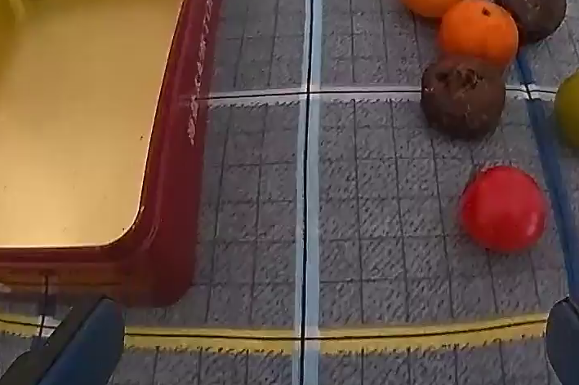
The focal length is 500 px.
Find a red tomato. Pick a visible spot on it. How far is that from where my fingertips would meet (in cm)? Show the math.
Where the fingertips would meet: at (331, 281), depth ≈ 13.1 cm
Red tomato: at (501, 208), depth ≈ 16.6 cm
Forward = object depth - fingertip depth = 16.6 - 13.1 = 3.5 cm
Right of the fingertips ≈ 5.8 cm
Down from the fingertips ≈ -1.5 cm
Distance = sqrt(forward^2 + right^2 + down^2) = sqrt(3.5^2 + 5.8^2 + (-1.5)^2) = 6.9 cm
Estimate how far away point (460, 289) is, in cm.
17.4
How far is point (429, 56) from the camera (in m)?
0.237
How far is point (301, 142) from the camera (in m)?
0.209
